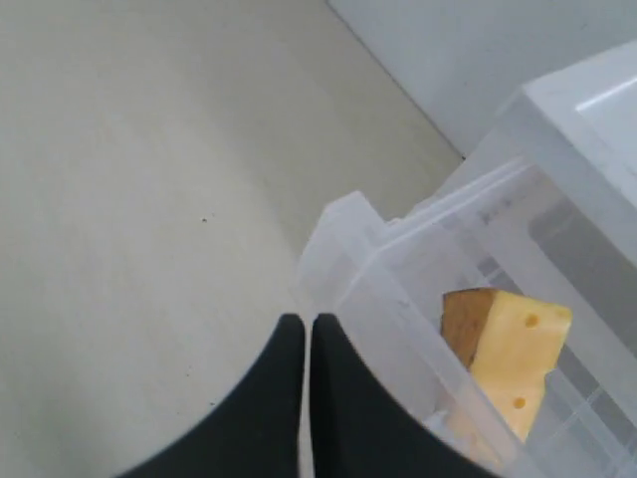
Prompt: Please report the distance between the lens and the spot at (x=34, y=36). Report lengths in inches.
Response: 17.9

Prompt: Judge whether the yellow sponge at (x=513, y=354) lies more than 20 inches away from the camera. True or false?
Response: False

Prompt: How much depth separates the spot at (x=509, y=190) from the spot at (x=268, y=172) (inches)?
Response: 8.2

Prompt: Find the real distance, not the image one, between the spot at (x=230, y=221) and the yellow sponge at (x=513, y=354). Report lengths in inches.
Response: 10.0

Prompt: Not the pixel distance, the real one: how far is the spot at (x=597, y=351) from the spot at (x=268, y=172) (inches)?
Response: 11.5

